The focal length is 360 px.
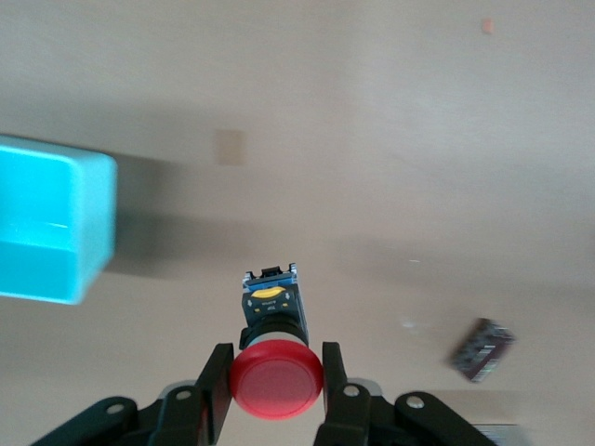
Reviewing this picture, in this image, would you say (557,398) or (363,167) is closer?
(363,167)

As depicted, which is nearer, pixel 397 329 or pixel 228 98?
pixel 228 98

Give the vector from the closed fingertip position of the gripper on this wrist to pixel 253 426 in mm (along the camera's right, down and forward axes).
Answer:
(-41, 158, 229)

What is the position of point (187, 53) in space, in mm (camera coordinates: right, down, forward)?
(-88, -135, 278)

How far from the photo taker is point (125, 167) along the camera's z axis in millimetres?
301

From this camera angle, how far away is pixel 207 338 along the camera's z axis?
1.169 ft

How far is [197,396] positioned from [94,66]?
0.272 metres

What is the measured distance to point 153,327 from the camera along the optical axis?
0.349m

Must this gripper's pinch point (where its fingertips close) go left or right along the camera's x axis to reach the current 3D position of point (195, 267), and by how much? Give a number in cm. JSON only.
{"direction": "left", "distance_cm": 8.6}

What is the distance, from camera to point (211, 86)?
0.286 meters

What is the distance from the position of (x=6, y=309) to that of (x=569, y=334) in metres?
0.565

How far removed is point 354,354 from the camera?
373 millimetres

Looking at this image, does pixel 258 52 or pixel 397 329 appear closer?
pixel 258 52

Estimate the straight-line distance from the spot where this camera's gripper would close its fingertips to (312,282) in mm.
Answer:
182

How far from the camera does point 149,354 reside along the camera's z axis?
1.173ft

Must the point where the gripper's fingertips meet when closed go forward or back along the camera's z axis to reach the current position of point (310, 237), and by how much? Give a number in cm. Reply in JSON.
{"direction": "forward", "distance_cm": 16.6}

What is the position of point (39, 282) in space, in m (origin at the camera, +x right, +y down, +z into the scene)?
(-0.201, 0.042, 0.275)

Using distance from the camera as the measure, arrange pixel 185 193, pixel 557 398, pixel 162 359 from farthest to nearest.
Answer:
pixel 557 398
pixel 162 359
pixel 185 193

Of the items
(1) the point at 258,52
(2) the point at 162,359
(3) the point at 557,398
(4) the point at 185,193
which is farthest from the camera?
(3) the point at 557,398

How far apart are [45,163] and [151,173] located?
0.280 ft

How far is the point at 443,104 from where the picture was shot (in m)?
0.301

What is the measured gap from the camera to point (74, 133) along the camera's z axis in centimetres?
29.0

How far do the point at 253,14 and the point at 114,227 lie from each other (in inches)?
8.31

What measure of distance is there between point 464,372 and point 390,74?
297 millimetres

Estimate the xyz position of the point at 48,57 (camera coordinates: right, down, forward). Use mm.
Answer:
(-192, -130, 272)

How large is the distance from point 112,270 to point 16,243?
8.3 cm

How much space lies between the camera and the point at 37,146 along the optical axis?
0.851 ft
